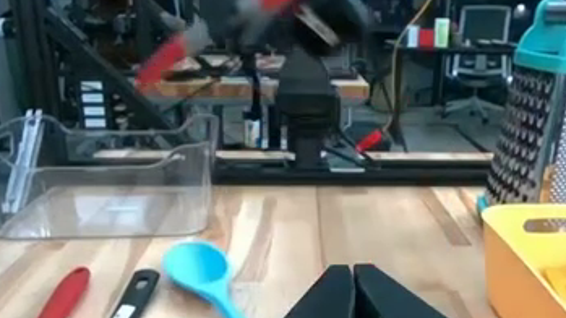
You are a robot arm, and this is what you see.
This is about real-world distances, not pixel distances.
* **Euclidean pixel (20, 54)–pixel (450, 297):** 60.6 cm.
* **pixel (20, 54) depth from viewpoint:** 71.2 cm.
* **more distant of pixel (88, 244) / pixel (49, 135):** Pixel (49, 135).
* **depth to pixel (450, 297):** 45.7 cm.
